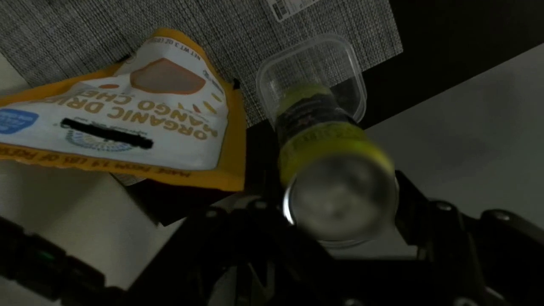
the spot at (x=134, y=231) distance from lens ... 34.1 centimetres.
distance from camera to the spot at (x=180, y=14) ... 27.5 centimetres.
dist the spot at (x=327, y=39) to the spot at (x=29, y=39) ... 26.8 centimetres.
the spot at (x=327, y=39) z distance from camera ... 28.7 centimetres.
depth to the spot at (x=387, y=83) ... 30.6 centimetres.
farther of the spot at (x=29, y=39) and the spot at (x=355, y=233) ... The spot at (x=29, y=39).
